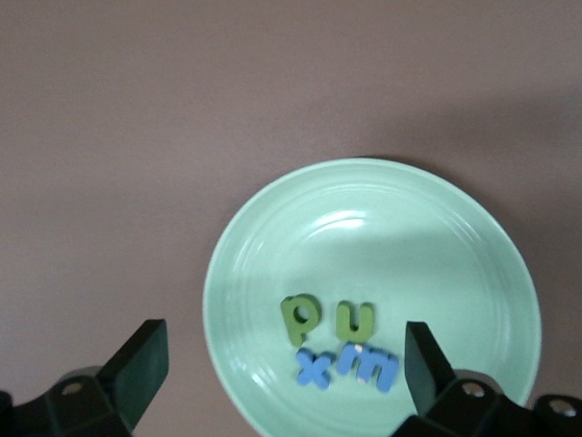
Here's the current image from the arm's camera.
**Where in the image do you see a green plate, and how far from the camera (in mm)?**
[432, 239], 244 millimeters

